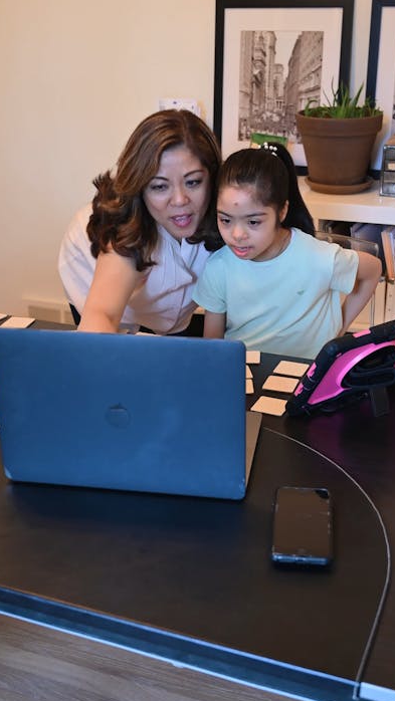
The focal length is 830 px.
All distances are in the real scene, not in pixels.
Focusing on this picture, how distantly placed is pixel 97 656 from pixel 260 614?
100cm

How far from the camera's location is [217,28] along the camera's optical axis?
2.84 metres

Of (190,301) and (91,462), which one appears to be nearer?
(91,462)

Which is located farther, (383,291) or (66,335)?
(383,291)

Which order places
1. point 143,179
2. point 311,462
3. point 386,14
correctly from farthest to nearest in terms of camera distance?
point 386,14, point 143,179, point 311,462

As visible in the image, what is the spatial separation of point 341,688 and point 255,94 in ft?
7.68

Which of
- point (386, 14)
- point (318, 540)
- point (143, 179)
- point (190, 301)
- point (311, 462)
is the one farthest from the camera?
point (386, 14)

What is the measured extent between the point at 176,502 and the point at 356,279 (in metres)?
0.98

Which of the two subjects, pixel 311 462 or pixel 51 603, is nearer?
pixel 51 603

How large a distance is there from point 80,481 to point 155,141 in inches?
31.3

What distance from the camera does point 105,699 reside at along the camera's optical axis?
1.74 meters

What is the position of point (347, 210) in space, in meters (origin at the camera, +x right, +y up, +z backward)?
(0.46, 0.43, -2.57)

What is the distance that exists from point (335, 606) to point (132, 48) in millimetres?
2498

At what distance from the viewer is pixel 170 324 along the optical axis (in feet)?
7.18

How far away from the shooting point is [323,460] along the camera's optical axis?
1300mm

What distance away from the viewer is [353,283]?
1.93 meters

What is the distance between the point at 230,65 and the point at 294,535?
85.0 inches

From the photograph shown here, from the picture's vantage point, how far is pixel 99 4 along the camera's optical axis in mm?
3003

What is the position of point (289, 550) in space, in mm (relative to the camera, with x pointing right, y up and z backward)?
(118, -255, -1064)

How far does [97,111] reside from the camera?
124 inches

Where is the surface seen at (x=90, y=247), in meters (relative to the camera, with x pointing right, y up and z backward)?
(-0.26, 0.25, -2.05)

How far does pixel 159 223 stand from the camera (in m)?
1.88

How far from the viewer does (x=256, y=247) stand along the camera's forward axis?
1.79 metres
